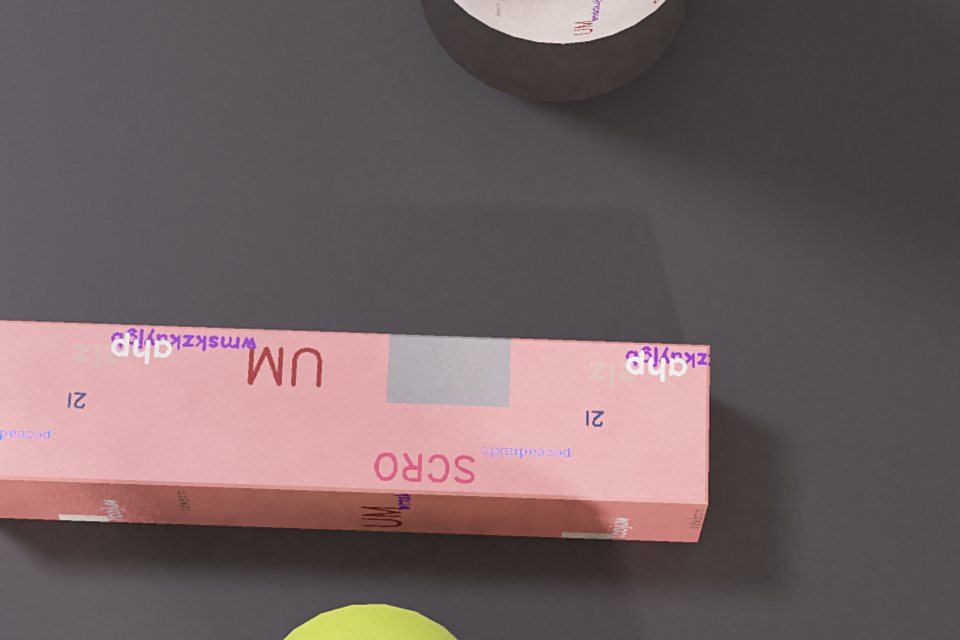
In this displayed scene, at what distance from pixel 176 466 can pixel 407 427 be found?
5.9 cm

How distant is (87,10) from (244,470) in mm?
157

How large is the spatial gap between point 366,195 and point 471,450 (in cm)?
9.6

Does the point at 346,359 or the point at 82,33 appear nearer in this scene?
the point at 346,359

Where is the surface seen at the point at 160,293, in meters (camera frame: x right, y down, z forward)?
(-0.086, -0.007, 0.899)

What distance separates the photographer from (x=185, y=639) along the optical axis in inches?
34.17

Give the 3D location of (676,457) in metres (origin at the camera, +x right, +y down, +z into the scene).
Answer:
(0.050, 0.035, 0.846)

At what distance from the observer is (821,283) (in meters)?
0.902

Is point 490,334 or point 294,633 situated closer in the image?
point 294,633

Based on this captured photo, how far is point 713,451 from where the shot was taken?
88.6 centimetres

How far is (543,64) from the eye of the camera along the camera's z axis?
0.895 m

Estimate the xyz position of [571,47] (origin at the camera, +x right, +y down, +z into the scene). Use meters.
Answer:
(0.024, -0.072, 0.884)

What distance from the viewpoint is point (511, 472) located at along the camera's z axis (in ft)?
2.769

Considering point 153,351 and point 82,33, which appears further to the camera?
point 82,33

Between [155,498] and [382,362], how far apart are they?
2.67 inches

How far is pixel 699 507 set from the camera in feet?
2.775

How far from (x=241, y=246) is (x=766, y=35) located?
157 mm

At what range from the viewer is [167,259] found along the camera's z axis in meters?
0.902

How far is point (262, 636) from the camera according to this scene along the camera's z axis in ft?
2.849

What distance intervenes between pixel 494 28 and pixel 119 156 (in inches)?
4.38

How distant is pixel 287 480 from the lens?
84.3 cm
